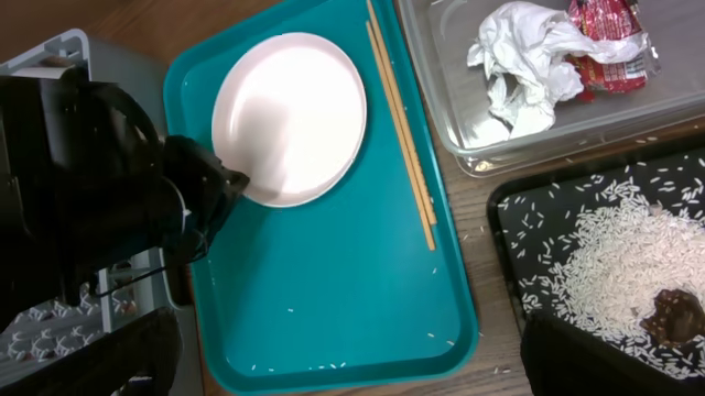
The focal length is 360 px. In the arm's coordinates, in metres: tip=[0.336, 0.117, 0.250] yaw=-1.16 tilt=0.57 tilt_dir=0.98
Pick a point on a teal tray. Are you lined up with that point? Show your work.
Teal tray: at (328, 259)
Spot straight below the gripper: (439, 245)
Error right in the picture ~ -0.113 m
Error up in the picture ~ -0.019 m
Picture right, in the arm's axes = (cos(yaw), sin(yaw)) = (cos(-1.16), sin(-1.16)) = (0.399, -0.917)
Picture up, in the arm's axes = (-sin(yaw), cos(yaw)) = (0.917, 0.399)
Move = error right * picture right + error up * picture up = -0.113 * (0.399, -0.917) + (-0.019) * (0.917, 0.399) = (-0.063, 0.096) m
New position = tip + move = (0.336, 0.117) + (-0.063, 0.096) = (0.273, 0.213) m
Distance to move = sqrt((-0.063)**2 + 0.096**2) = 0.115 m
Lined up (within 0.02 m)? 0.115 >= 0.02, so no
